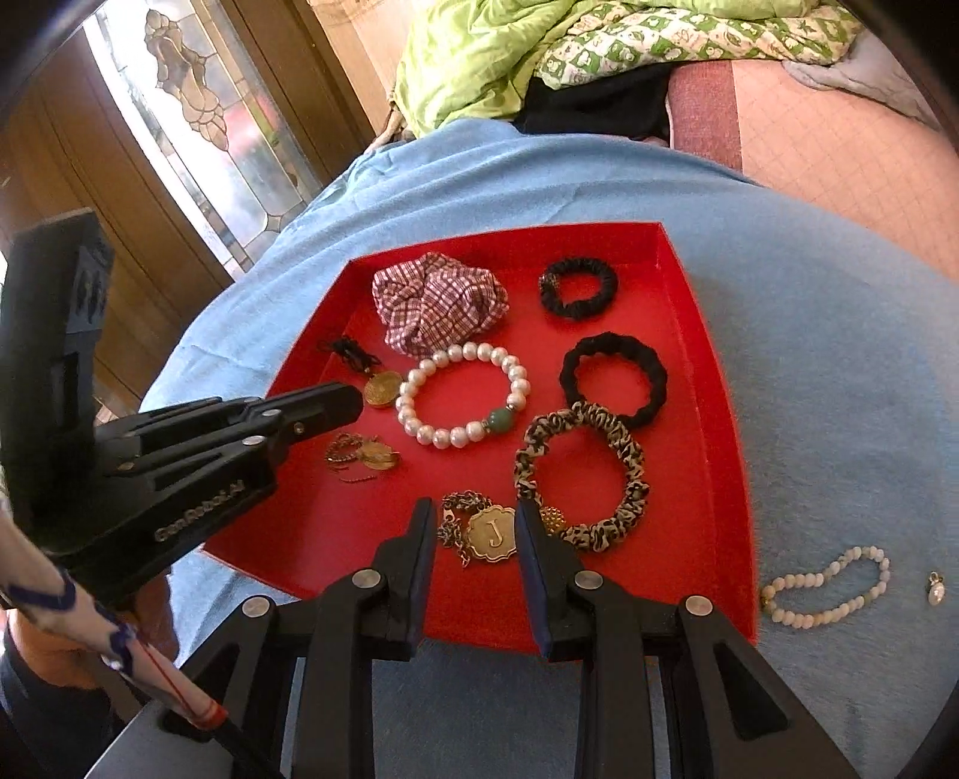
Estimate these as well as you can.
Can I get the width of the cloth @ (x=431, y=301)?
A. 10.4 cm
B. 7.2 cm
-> B. 7.2 cm
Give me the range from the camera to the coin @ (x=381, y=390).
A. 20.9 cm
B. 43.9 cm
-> A. 20.9 cm
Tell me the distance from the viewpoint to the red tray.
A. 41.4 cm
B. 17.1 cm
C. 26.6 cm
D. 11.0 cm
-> B. 17.1 cm
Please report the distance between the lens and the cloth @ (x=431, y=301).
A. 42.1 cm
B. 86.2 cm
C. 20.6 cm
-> C. 20.6 cm
